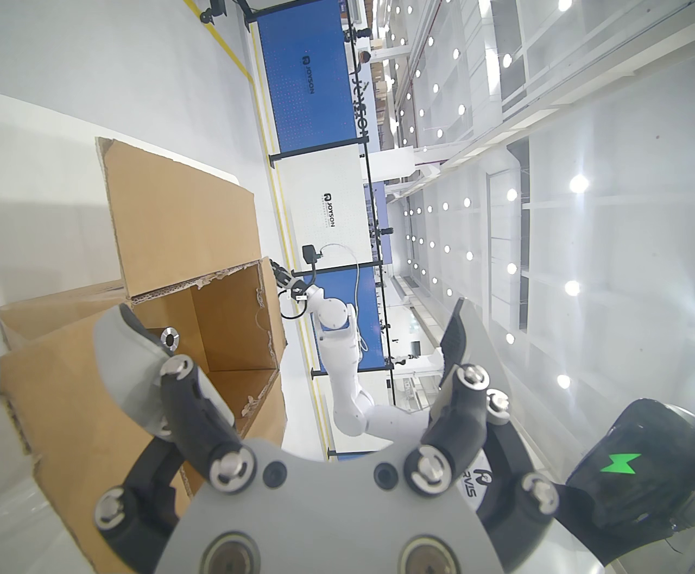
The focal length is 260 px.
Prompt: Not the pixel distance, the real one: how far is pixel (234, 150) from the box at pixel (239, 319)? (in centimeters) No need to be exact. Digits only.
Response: 217

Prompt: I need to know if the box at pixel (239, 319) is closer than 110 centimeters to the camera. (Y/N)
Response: Y.

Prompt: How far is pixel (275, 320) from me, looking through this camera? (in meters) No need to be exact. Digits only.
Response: 0.53

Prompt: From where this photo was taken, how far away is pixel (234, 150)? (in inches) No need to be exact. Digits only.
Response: 85

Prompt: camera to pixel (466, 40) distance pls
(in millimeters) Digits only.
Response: 4476

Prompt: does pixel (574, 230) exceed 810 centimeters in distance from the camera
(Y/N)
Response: N.

